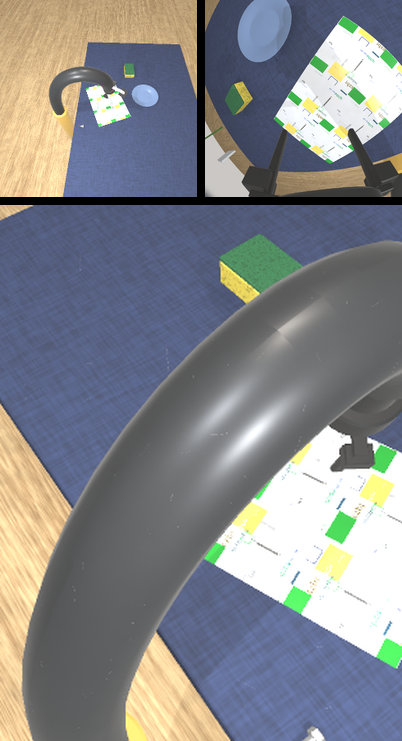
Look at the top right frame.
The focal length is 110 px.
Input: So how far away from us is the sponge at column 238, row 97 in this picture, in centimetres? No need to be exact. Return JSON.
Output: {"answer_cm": 28}
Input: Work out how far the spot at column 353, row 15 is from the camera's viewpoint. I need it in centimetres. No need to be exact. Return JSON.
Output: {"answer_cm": 14}
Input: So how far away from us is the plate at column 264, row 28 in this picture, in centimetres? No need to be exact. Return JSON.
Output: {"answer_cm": 21}
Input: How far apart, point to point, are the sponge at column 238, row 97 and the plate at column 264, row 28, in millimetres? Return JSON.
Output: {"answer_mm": 196}
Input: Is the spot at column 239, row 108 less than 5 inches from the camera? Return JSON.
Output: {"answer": false}
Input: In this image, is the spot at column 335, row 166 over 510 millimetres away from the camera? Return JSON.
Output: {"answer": false}
